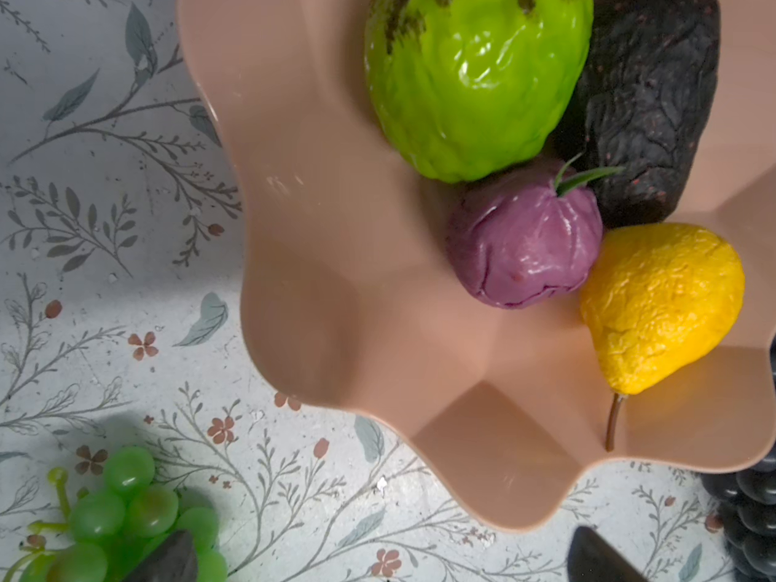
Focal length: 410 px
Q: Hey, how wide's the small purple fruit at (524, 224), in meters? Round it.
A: 0.05 m or so.
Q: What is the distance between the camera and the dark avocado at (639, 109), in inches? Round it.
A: I'd say 6 in.
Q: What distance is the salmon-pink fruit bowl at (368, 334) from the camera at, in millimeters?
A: Somewhere near 160 mm.
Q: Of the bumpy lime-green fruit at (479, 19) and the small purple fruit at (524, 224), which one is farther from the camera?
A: The small purple fruit, it's more distant.
